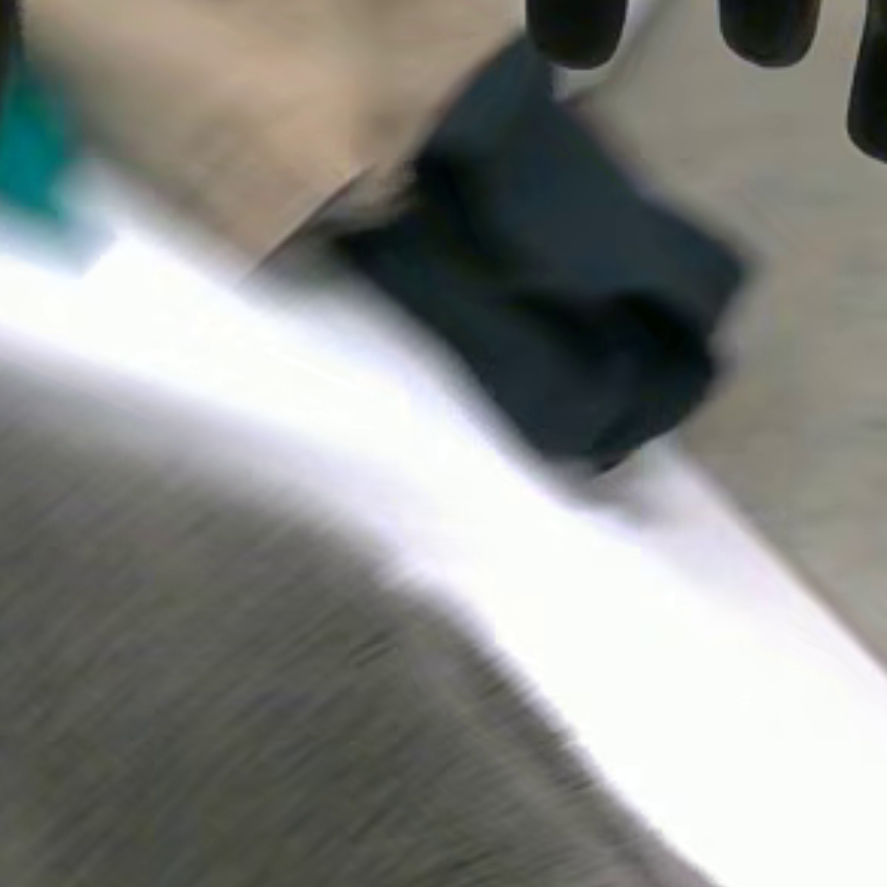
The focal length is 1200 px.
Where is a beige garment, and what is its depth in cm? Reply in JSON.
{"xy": [262, 10], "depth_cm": 57.6}
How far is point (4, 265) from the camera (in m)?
0.410
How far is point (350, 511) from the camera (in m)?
0.410
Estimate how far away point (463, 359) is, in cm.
58.9
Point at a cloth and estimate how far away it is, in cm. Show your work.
Pixel: (575, 293)
Endpoints: (429, 142), (691, 408)
Size in pixels = sqrt((691 - 429)**2 + (408 - 142)**2) = 373 px
True size ~ 17.2 cm
Depth = focal length * true size / size in pixels = 1200 * 17.2 / 373 = 55.3 cm
